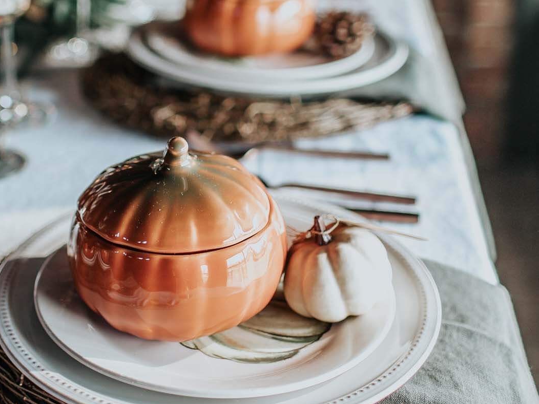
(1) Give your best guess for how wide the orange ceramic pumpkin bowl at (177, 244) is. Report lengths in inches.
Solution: The real width of the orange ceramic pumpkin bowl at (177, 244) is roughly 5.3 inches.
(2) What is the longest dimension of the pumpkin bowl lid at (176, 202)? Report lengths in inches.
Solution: In real life, the pumpkin bowl lid at (176, 202) is about 4.7 inches long.
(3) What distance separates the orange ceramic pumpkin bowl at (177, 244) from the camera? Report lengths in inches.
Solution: Relative to the camera, the orange ceramic pumpkin bowl at (177, 244) sits at a depth of 37.4 inches.
